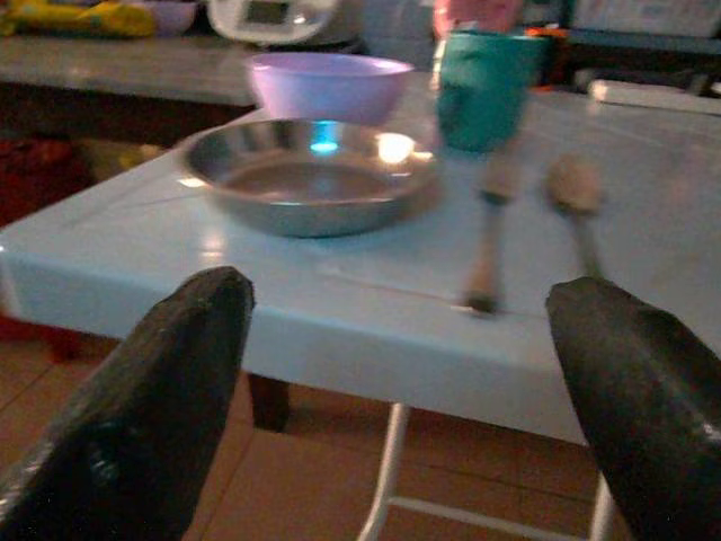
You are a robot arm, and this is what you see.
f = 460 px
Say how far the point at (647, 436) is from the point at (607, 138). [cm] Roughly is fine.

51 centimetres

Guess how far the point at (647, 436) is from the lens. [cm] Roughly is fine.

7 centimetres

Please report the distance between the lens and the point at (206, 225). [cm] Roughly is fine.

25 centimetres

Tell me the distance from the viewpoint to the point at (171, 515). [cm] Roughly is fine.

7 centimetres

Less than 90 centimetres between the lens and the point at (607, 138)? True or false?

true

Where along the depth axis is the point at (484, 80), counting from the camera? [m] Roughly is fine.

0.35 metres

